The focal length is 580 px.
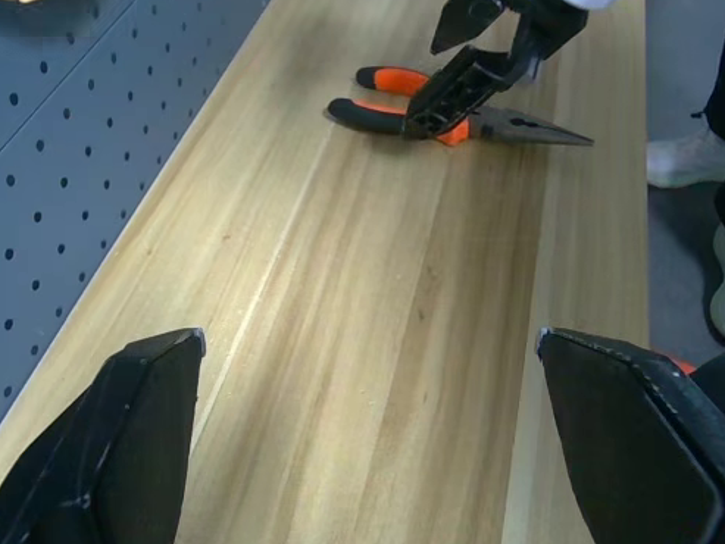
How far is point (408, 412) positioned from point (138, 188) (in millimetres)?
208

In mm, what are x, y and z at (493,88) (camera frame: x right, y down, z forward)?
(63, -88, 288)

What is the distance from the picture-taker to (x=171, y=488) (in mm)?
81

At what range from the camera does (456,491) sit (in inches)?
9.46

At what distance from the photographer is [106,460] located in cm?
6.2

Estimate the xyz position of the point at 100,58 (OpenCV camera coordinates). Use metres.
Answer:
(-0.133, -0.109, 0.290)

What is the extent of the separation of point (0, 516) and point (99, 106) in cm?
28.1

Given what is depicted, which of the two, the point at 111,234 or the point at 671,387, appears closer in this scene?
the point at 671,387

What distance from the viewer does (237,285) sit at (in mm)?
308

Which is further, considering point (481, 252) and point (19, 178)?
point (481, 252)

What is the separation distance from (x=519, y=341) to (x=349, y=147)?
0.165 meters

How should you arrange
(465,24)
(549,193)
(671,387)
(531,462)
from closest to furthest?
(671,387), (531,462), (465,24), (549,193)

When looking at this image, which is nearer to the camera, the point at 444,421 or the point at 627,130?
the point at 444,421

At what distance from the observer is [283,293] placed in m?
0.305

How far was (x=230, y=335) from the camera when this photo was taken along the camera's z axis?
0.290 meters

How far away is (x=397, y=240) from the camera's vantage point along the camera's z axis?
324mm

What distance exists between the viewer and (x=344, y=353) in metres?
0.282

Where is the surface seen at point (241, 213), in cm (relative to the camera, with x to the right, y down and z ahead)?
(-7.1, -3.4, 34.0)

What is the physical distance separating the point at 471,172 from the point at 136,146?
197mm

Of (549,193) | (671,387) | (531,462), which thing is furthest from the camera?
(549,193)

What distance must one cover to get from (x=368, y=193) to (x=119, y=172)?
0.143 meters

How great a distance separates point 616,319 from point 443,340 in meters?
0.085

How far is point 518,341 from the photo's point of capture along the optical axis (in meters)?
0.283
